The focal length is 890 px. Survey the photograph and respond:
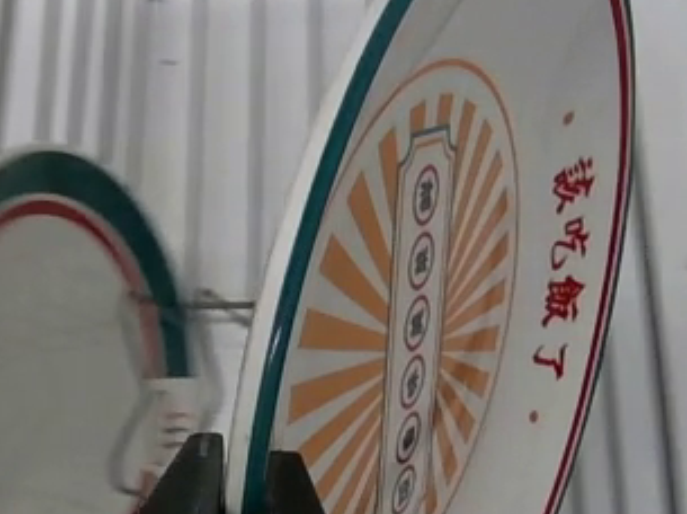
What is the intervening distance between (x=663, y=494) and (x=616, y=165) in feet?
0.70

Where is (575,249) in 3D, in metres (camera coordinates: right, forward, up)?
(0.066, 0.262, 0.002)

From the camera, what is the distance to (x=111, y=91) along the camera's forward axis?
1.570ft

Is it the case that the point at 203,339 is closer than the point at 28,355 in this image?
No

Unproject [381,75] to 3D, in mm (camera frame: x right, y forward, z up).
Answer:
(6, 145, 28)

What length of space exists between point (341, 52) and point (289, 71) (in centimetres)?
3.0

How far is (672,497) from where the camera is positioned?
0.40 m

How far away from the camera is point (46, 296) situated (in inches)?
12.89

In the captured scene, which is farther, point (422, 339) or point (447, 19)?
point (422, 339)

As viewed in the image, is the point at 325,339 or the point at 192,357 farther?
the point at 192,357

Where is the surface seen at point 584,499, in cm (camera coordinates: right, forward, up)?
(11.1, 40.4, -11.1)

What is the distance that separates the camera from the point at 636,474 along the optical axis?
0.41 meters

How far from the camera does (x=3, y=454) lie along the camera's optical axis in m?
0.29

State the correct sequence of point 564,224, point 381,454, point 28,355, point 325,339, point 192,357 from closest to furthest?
point 325,339 < point 381,454 < point 564,224 < point 28,355 < point 192,357

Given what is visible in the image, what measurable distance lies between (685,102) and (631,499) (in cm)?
21.0

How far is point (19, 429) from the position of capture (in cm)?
30.2

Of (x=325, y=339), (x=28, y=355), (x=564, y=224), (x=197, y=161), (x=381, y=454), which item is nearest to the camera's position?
(x=325, y=339)

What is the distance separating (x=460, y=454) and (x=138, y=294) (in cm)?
19.1

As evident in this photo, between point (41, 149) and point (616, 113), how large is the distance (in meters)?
0.19

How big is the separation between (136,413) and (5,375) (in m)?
0.09

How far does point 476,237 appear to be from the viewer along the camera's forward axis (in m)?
0.22

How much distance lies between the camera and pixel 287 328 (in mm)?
122

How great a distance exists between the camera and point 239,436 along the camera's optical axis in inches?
4.65
